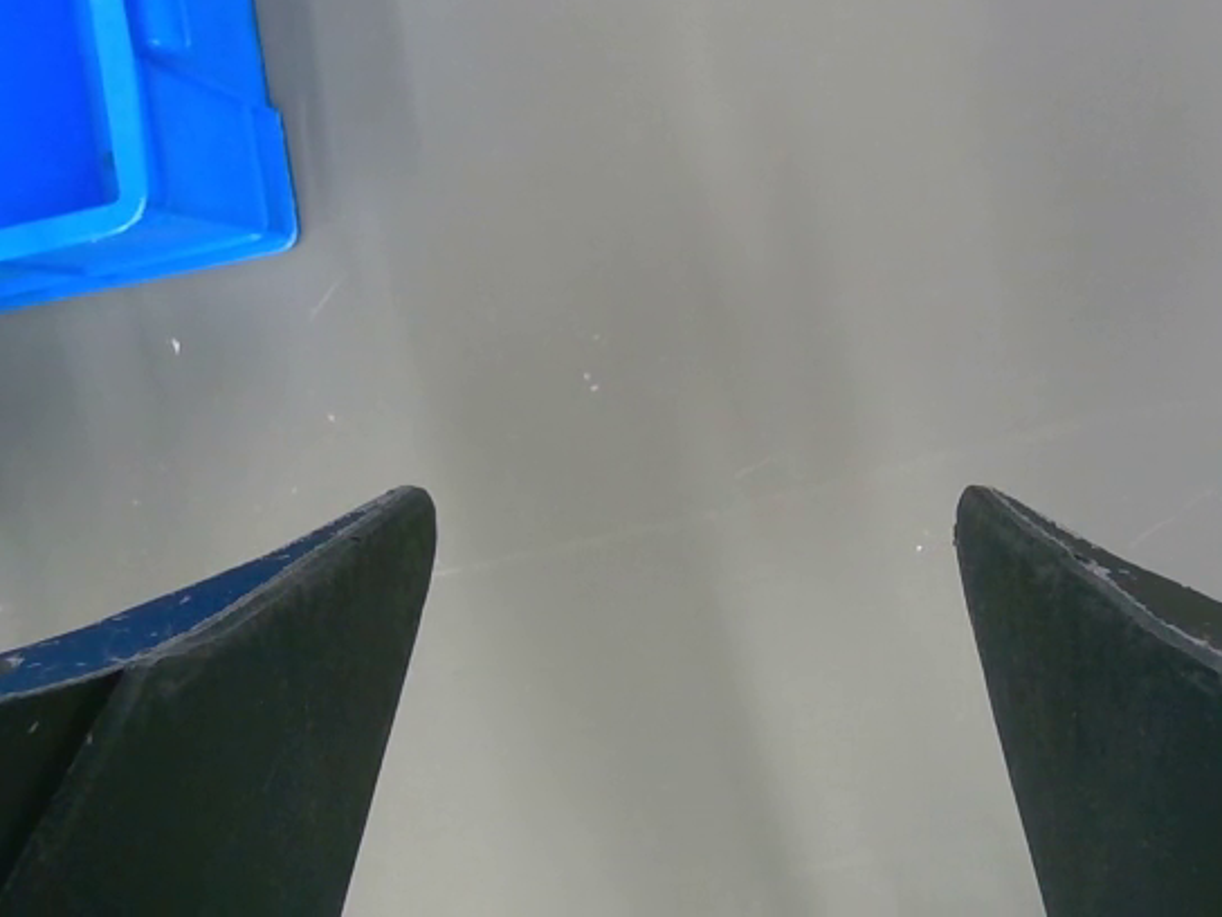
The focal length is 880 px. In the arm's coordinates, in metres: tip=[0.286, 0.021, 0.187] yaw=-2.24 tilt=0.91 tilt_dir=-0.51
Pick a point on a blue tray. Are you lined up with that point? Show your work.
Blue tray: at (142, 165)
Where the gripper would land, going straight down: (792, 452)
Offset right in the picture ≈ -0.194 m
Offset up in the picture ≈ 0.090 m
Picture right, in the arm's axes = (cos(yaw), sin(yaw)) = (cos(-2.24), sin(-2.24)) = (-0.620, -0.784)
Picture up, in the arm's axes = (-sin(yaw), cos(yaw)) = (0.784, -0.620)
Move = offset right × picture right + offset up × picture up = -0.194 × (-0.620, -0.784) + 0.090 × (0.784, -0.620) = (0.191, 0.096) m
Target = tip + move = (0.286, 0.021) + (0.191, 0.096) = (0.477, 0.117) m
Distance to move = √(0.191² + 0.096²) = 0.214 m
Lined up (within 0.02 m)? 0.214 ≥ 0.02, so no
